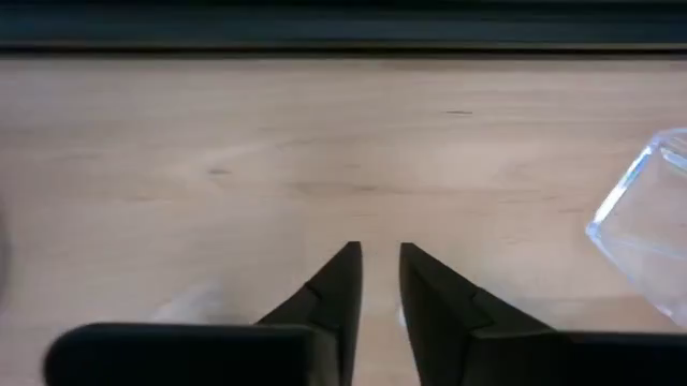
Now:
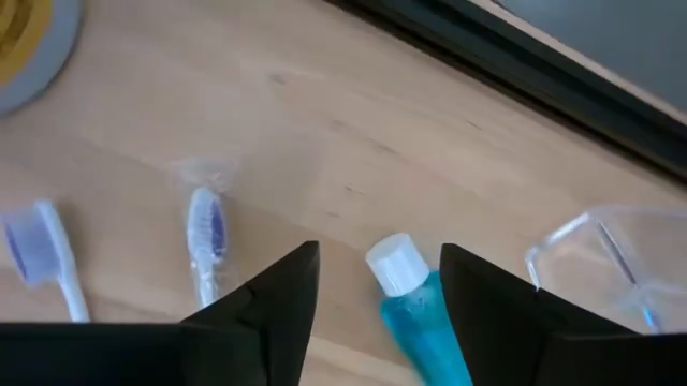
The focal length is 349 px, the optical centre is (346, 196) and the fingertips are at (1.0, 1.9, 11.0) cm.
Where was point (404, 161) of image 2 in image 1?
[396, 191]
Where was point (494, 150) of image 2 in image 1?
[496, 130]
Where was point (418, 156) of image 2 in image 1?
[409, 178]
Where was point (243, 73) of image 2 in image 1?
[174, 182]
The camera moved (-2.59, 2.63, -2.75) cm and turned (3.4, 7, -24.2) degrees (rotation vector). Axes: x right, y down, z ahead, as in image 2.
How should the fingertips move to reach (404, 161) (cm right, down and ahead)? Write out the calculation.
Same point in image 1: (396, 191)
Lens distortion: small
With the camera's turn undone = (396, 191) rotated by (-3.4, -7, 24.2) degrees = (348, 223)
Parallax in y = 223 - 161 = 62 px
Pixels from centre = 223 - 196 = 27 px
Depth = (focal length · move down - pixels from centre · move ahead) / parallax = (349 · 2.63 - 27 · (-2.75)) / 62 = (917.87 - (-74.25)) / 62 = 992.12 / 62 = 16.0 cm
Right of the camera = (x - centre x) · depth / focal length = (404 - 346) · 16.0 / 349 = 2.7 cm
Down from the camera = (y - centre y) · depth / focal length = (161 - 196) · 16.0 / 349 = -1.6 cm
From the fingertips = (right, down, depth) - fingertips = (2.7, -1.6, 16.0) - (1.0, 1.9, 11.0) = (1.7, -3.5, 5.0) cm
Would closing now pinch that exact spot? no
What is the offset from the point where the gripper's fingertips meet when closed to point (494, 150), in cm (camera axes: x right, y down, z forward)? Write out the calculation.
Same point in image 1: (496, 130)
Lens distortion: small
With the camera's turn undone = (496, 130) rotated by (-3.4, -7, 24.2) degrees = (457, 208)
Parallax in y = 208 - 150 = 58 px
Pixels from centre = 208 - 196 = 12 px
Depth = (focal length · move down - pixels from centre · move ahead) / parallax = (349 · 2.63 - 12 · (-2.75)) / 58 = (917.87 - (-33)) / 58 = 950.87 / 58 = 16.4 cm
Right of the camera = (x - centre x) · depth / focal length = (494 - 346) · 16.4 / 349 = 7.0 cm
Down from the camera = (y - centre y) · depth / focal length = (150 - 196) · 16.4 / 349 = -2.2 cm
From the fingertips = (right, down, depth) - fingertips = (7.0, -2.2, 16.4) - (1.0, 1.9, 11.0) = (6.0, -4.1, 5.4) cm
Would closing now pinch that exact spot? no
